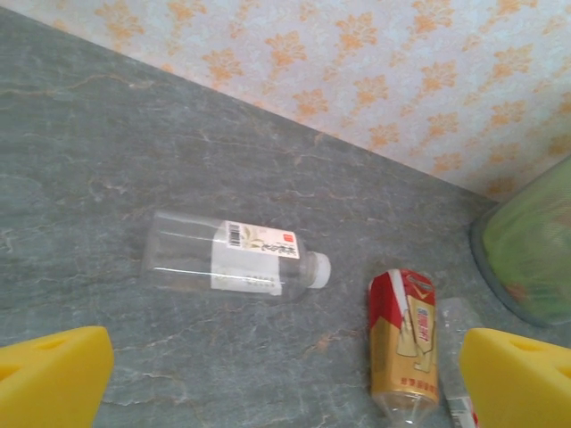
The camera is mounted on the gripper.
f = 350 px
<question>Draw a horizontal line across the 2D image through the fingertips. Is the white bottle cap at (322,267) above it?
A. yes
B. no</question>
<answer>A. yes</answer>
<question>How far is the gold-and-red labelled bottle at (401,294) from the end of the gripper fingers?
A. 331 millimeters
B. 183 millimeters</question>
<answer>A. 331 millimeters</answer>
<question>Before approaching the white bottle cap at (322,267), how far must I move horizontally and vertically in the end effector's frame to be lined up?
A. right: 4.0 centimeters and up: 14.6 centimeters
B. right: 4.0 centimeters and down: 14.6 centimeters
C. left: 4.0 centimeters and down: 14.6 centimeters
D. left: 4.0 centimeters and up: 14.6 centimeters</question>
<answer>B. right: 4.0 centimeters and down: 14.6 centimeters</answer>
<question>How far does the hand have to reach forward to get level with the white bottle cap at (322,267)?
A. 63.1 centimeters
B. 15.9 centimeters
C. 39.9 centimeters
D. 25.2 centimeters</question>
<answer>D. 25.2 centimeters</answer>
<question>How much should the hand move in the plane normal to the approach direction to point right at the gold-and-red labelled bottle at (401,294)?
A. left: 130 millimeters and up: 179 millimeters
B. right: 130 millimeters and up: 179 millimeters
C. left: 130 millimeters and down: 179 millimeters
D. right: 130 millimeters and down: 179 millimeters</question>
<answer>D. right: 130 millimeters and down: 179 millimeters</answer>
